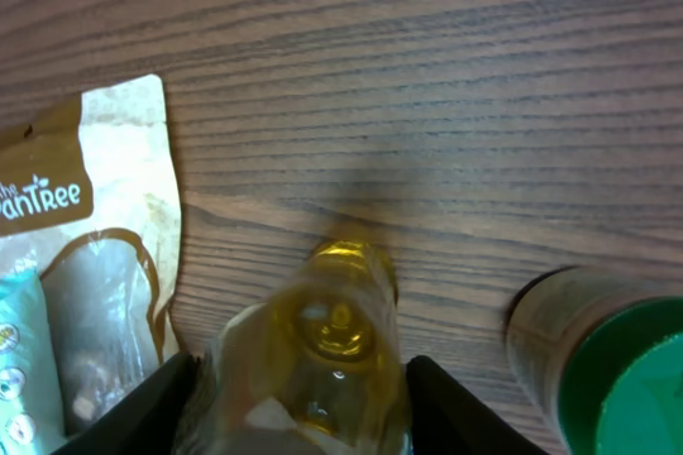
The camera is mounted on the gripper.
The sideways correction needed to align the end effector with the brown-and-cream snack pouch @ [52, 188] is 13 centimetres to the left.
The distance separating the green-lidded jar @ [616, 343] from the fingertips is 8 centimetres.
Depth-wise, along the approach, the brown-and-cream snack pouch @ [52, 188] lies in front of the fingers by 12 centimetres.
